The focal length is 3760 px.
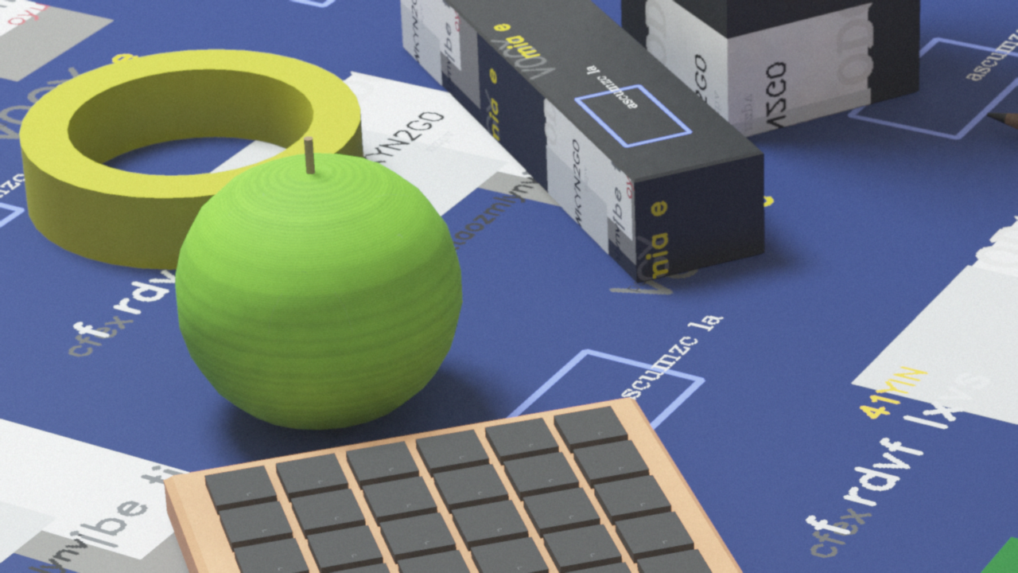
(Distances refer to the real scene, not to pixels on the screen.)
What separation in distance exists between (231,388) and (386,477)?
59 mm

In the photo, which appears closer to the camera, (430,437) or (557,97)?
(430,437)

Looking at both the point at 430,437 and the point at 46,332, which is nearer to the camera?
the point at 430,437

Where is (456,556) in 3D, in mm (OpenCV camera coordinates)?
(-13, 68, 945)

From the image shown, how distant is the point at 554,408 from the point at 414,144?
0.576 ft

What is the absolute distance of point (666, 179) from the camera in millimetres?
1093

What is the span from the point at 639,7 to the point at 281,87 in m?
0.12

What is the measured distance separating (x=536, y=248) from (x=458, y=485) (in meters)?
0.17

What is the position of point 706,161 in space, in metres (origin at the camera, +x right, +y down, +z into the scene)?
(0.058, -0.036, 1.097)

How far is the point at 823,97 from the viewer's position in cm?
119.6

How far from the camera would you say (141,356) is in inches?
42.45

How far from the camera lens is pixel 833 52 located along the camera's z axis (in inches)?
46.86

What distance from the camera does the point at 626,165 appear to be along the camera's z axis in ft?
3.60

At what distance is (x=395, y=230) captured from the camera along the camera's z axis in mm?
1005

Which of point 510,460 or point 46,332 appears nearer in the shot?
point 510,460

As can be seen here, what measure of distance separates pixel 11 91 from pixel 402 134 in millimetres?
137

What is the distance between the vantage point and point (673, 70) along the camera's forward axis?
1208 mm

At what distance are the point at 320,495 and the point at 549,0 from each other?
0.917 feet

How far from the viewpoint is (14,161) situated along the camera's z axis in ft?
3.92

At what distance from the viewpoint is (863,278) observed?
3.619 feet

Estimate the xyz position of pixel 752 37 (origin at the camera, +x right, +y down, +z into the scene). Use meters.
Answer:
(0.076, -0.077, 1.173)
